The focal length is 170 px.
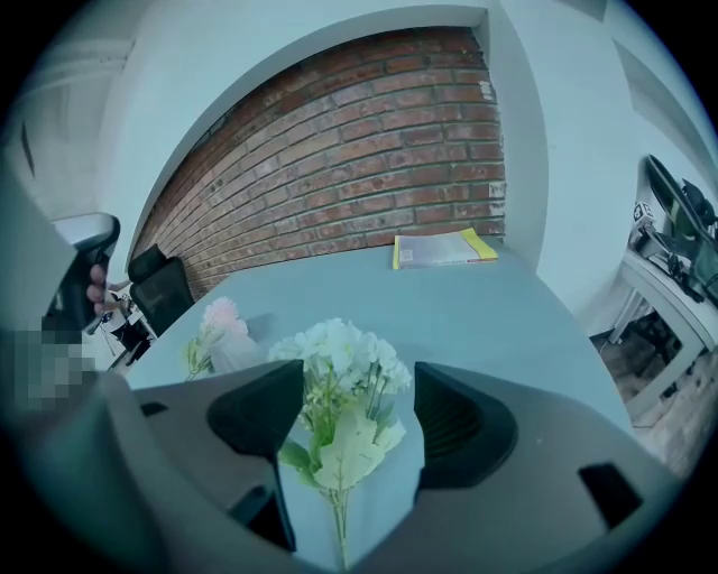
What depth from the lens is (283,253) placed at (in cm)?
70.5

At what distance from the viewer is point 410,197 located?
1.574 ft

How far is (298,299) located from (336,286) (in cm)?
9.9

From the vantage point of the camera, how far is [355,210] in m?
0.540

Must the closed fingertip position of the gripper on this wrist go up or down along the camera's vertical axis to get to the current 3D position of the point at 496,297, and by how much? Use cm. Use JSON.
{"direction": "up", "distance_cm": 2.5}

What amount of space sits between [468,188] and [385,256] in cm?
33.2

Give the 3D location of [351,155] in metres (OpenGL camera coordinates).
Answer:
(-0.018, 0.387, -0.446)

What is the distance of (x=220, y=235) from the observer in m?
0.736

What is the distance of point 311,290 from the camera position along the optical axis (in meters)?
0.432

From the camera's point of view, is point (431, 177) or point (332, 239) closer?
point (431, 177)

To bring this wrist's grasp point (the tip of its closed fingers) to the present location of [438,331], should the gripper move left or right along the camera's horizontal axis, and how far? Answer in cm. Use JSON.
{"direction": "right", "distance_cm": 12.6}

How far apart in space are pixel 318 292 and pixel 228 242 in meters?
0.703

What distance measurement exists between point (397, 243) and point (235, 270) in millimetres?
897

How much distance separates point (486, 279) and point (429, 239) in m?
0.245

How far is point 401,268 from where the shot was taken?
414 millimetres

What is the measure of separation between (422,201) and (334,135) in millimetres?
340

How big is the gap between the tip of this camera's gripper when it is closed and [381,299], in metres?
0.230

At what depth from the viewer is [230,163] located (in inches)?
20.30

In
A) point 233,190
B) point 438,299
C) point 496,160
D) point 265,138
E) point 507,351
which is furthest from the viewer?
point 233,190

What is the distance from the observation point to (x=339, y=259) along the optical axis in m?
0.575

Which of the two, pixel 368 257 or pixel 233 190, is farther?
pixel 233 190

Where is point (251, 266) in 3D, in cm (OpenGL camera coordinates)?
(-54.8, 8.2, -79.3)

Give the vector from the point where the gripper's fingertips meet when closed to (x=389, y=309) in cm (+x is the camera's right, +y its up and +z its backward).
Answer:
(6.5, 0.2, -19.3)

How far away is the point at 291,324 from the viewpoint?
1.080 feet

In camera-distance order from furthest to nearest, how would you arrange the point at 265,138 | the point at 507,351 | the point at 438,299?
the point at 265,138 → the point at 438,299 → the point at 507,351

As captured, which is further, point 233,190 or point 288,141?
point 233,190

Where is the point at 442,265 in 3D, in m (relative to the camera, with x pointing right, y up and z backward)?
(0.204, 0.041, -0.381)
